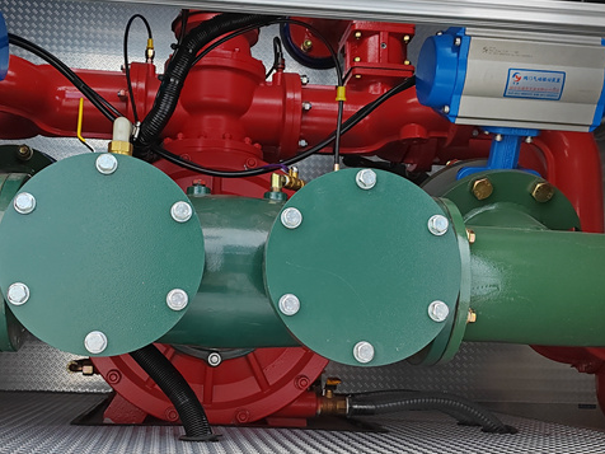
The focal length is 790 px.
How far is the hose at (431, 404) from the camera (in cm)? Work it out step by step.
Opposite edges: (346, 409), (517, 429)
True size ≈ 32.0 cm
Apparent size = √((517 − 346)² + (429 − 409)²) = 172 px
Distance from the camera = focal length × true size ÷ apparent size = 790 × 32.0 ÷ 172 = 147.0 cm
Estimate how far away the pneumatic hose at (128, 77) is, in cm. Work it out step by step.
Opposite edges: (138, 13), (138, 123)
True size ≈ 19.6 cm
Apparent size = 123 − 13 = 110 px
Distance from the camera = focal length × true size ÷ apparent size = 790 × 19.6 ÷ 110 = 140.8 cm
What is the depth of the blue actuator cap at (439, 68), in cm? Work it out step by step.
Opposite edges: (463, 27), (444, 115)
True size ≈ 15.4 cm
Apparent size = √((463 − 444)² + (115 − 27)²) = 90 px
Distance from the camera = focal length × true size ÷ apparent size = 790 × 15.4 ÷ 90 = 135.2 cm
